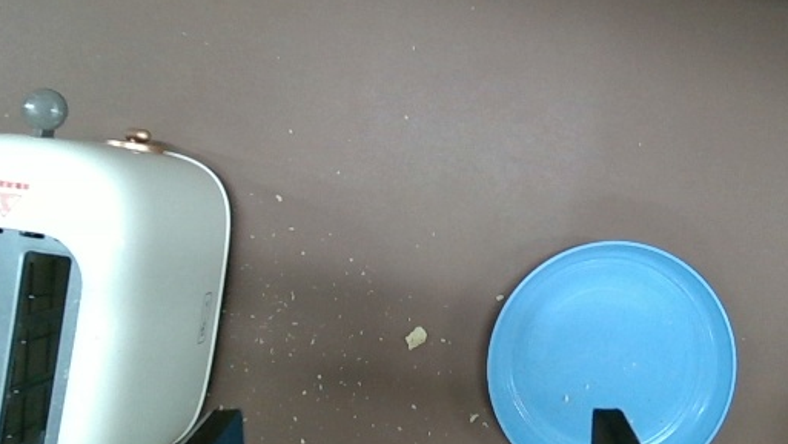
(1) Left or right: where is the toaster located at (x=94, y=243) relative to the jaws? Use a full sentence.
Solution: The side of the gripper that the toaster located at (x=94, y=243) is on is the left.
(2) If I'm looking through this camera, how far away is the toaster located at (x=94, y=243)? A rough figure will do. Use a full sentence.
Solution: The toaster located at (x=94, y=243) is at a depth of 31 cm.
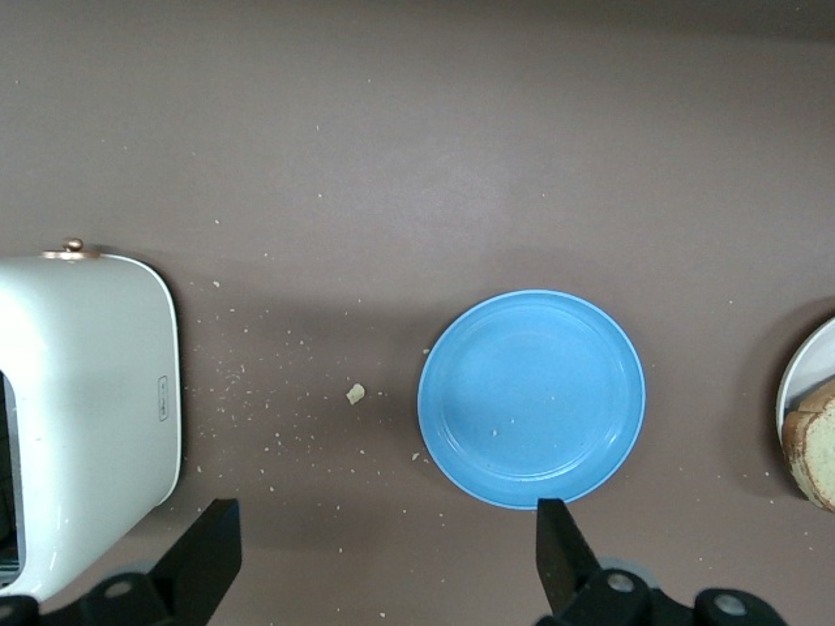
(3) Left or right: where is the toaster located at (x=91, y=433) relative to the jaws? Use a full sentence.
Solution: The side of the gripper that the toaster located at (x=91, y=433) is on is the left.
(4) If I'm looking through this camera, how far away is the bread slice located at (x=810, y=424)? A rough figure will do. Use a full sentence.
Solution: The bread slice located at (x=810, y=424) is at a depth of 43 cm.
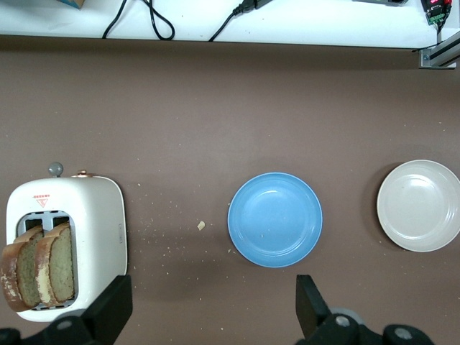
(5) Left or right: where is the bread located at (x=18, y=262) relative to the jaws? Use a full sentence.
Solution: The side of the gripper that the bread located at (x=18, y=262) is on is the left.
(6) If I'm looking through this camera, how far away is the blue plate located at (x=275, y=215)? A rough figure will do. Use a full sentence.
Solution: The blue plate located at (x=275, y=215) is at a depth of 59 cm.
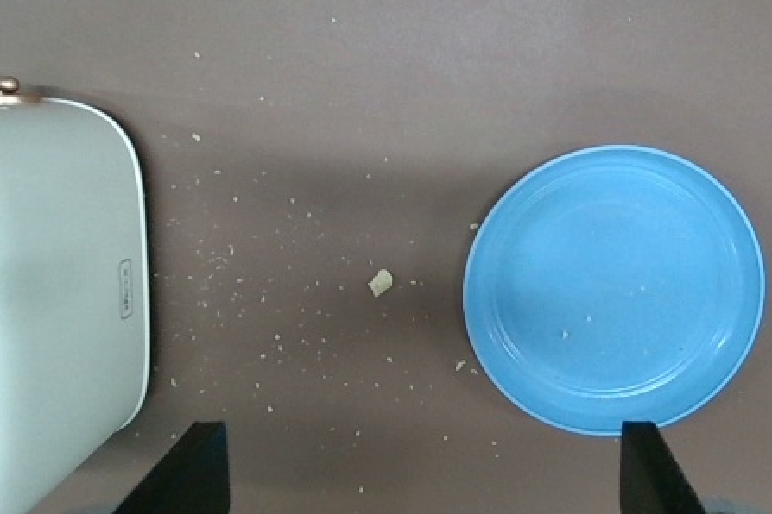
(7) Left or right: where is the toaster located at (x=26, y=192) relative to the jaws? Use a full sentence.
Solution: The side of the gripper that the toaster located at (x=26, y=192) is on is the left.
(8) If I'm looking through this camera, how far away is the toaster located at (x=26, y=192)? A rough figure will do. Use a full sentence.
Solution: The toaster located at (x=26, y=192) is at a depth of 33 cm.
